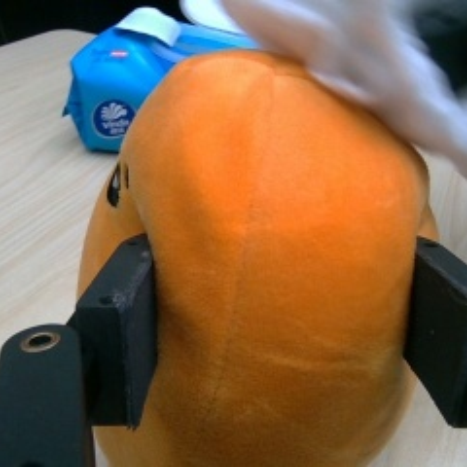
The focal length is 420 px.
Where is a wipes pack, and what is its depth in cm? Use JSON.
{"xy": [119, 65], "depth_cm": 29.1}
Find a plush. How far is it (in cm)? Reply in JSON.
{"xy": [269, 181], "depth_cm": 7.6}
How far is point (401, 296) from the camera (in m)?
0.09
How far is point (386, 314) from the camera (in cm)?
8.2
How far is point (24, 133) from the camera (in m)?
0.35
